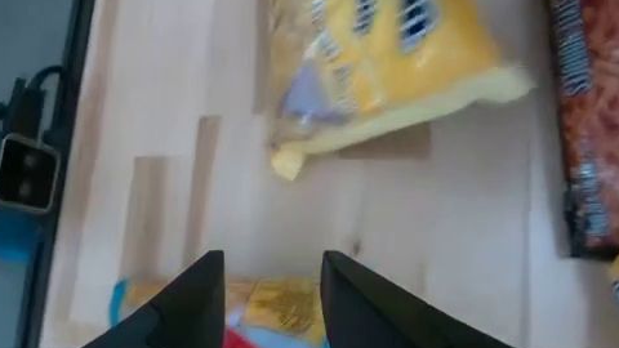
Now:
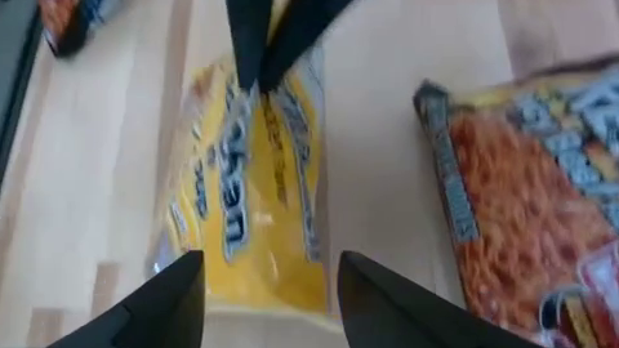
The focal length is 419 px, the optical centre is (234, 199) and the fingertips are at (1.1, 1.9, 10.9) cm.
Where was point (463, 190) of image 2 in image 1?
[582, 47]
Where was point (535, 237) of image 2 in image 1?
out of view
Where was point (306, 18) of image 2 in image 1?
out of view
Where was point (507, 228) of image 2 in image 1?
out of view
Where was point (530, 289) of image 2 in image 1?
out of view
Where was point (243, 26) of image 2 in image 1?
out of view
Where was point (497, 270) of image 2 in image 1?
[604, 116]
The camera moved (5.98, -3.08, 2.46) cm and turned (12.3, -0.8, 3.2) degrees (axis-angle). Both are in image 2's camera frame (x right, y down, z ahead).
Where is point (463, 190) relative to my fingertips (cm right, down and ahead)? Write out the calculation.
In image 1: (582, 47)
Lens distortion: small
Corrected for the turn = (582, 47) rotated by (-12.3, 0.8, -3.2) degrees = (566, 124)
Parallax in x = 566 - 463 = 103 px
Pixels from centre = 566 - 234 = 332 px
Depth = (focal length · move right - pixels from centre · move ahead) / parallax = (419 · 5.98 - 332 · 2.46) / 103 = (2505.62 - 816.72) / 103 = 1688.9 / 103 = 16.4 cm
Right of the camera = (x - centre x) · depth / focal length = (463 - 234) · 16.4 / 419 = 9.0 cm
Down from the camera = (y - centre y) · depth / focal length = (190 - 199) · 16.4 / 419 = -0.4 cm
From the fingertips = (right, down, depth) - fingertips = (9.0, -0.4, 16.4) - (1.1, 1.9, 10.9) = (7.9, -2.3, 5.5) cm
Between the fingers? no
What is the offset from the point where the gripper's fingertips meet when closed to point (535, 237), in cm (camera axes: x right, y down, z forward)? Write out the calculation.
In image 1: out of view, so can't triangulate
Estimated depth ≈ 13.8 cm
Right of the camera ≈ 10.1 cm
Down from the camera ≈ 1.3 cm
From the fingertips = (right, down, depth) - fingertips = (10.1, 1.3, 13.8) - (1.1, 1.9, 10.9) = (9.0, -0.6, 2.9) cm
Between the fingers? no
